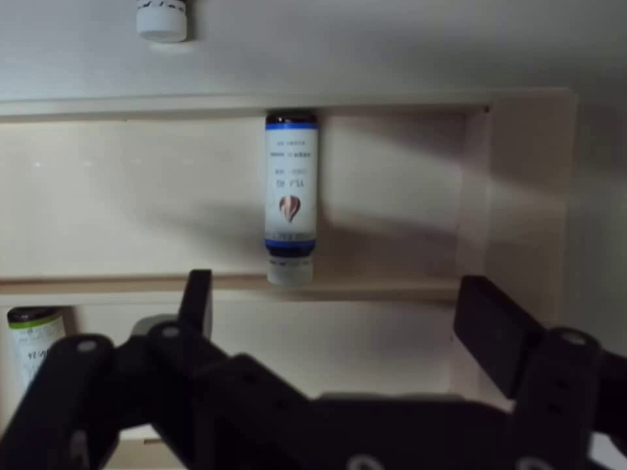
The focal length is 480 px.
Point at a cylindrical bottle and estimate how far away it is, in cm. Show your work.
Position in the image: (290, 126)
Edge pixels: (290, 285), (292, 112)
Size in the image = √((292 - 290)² + (285 - 112)²) = 173 px
Physical size ≈ 7.8 cm
Distance = focal length × physical size / size in the image = 480 × 7.8 / 173 = 21.6 cm
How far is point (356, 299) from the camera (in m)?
0.227
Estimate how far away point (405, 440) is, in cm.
8.6
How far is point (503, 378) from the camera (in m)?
0.133
